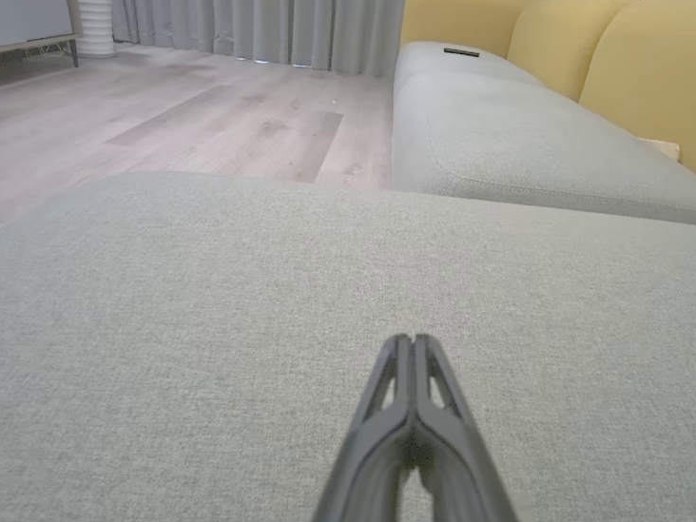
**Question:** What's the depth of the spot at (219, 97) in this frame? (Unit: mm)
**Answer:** ~2515 mm

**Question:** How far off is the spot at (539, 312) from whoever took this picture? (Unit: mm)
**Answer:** ~293 mm

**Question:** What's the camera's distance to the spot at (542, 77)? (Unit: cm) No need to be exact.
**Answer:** ~197 cm

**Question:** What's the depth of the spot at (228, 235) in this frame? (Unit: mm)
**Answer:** ~371 mm

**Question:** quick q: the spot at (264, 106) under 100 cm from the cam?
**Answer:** no

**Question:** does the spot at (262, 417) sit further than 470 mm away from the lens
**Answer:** no

